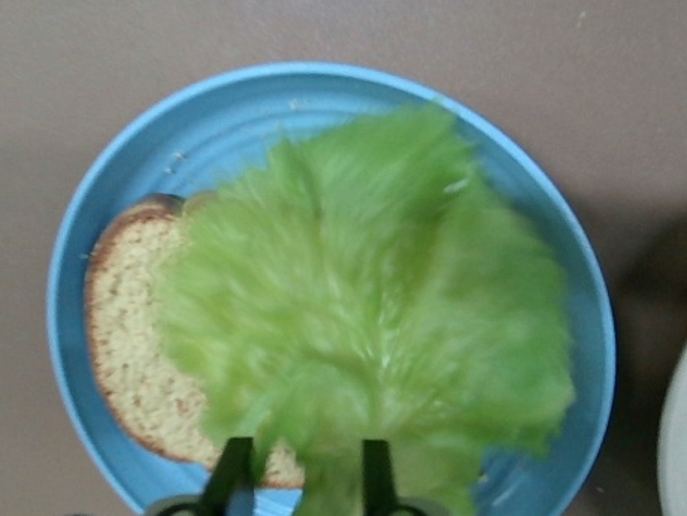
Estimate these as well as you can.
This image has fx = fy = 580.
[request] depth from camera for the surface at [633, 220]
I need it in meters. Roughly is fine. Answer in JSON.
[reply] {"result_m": 0.20}
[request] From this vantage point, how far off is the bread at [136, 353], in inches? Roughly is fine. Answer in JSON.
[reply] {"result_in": 9}
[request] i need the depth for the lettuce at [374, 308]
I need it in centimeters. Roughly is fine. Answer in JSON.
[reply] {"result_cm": 16}
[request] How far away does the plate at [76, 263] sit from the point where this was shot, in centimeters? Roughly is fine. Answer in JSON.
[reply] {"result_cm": 22}
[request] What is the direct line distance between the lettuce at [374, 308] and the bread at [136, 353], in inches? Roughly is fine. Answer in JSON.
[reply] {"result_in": 4}
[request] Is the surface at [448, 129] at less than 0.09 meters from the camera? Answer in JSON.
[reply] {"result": false}
